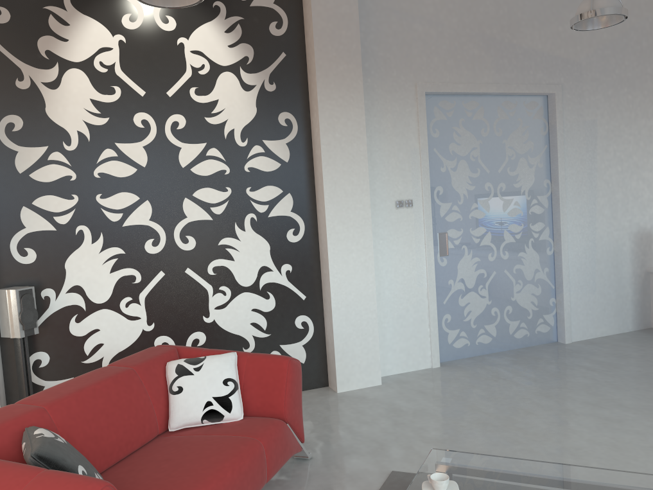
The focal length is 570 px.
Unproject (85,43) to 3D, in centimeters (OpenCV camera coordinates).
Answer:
(-173, -144, 408)

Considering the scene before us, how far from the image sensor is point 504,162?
547 centimetres

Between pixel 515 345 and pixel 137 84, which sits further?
pixel 515 345

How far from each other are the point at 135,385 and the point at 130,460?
40 centimetres

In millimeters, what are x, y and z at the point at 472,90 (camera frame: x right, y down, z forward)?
(1328, -1410, 5189)

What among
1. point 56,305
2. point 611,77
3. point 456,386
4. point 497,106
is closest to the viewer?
point 56,305

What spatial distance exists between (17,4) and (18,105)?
0.68m

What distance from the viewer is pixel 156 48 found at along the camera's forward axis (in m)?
4.25

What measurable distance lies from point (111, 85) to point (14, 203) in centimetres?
108

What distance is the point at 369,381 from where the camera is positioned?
4740 mm

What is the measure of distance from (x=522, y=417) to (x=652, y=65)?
13.9 feet

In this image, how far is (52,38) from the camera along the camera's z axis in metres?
4.01

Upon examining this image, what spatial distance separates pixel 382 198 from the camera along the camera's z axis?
4940mm

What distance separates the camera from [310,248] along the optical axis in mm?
4728

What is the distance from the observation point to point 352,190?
463cm

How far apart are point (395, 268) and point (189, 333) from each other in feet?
6.04

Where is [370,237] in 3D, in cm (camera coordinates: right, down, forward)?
(37, -6, 470)

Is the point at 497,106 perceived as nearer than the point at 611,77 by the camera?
Yes

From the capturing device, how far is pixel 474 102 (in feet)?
17.5

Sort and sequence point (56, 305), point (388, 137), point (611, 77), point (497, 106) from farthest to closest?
point (611, 77) → point (497, 106) → point (388, 137) → point (56, 305)

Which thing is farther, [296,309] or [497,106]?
[497,106]

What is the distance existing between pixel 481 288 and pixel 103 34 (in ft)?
12.7

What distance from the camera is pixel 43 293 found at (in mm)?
4051
